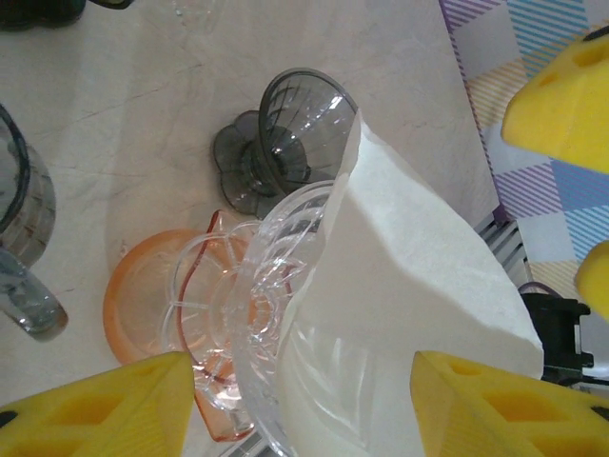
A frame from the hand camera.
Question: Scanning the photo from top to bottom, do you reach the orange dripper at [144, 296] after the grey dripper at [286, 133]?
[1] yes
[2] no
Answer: [1] yes

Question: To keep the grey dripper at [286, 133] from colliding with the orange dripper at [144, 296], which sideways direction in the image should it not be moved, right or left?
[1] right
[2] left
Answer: [2] left

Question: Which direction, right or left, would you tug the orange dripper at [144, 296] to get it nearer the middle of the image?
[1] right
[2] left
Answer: [1] right

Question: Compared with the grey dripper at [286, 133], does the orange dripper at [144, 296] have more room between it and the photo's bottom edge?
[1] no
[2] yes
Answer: [1] no

